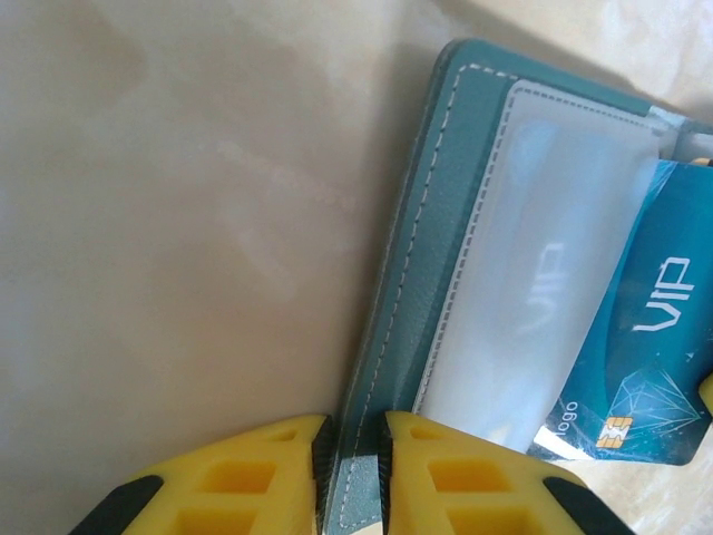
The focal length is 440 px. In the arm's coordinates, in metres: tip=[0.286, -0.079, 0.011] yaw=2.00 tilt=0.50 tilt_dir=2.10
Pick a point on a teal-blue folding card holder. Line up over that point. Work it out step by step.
Teal-blue folding card holder: at (407, 290)
Going straight down, the gripper lands at: (352, 431)
Offset right in the image ~ 0.009 m
Offset up in the image ~ 0.033 m
Image right, in the arm's axes = (cos(yaw), sin(yaw)) = (cos(2.00), sin(2.00)) = (-0.416, 0.909)
Image up, in the arm's axes = (-sin(yaw), cos(yaw)) = (-0.909, -0.416)
Move = offset right * image right + offset up * image up = 0.009 * (-0.416, 0.909) + 0.033 * (-0.909, -0.416) = (-0.034, -0.006) m
New position = tip + move = (0.286, -0.079) + (-0.034, -0.006) = (0.252, -0.085) m
Length of the move = sqrt((-0.034)**2 + (-0.006)**2) = 0.035 m
Lined up before the move (within 0.02 m)? 0.035 >= 0.02, so no
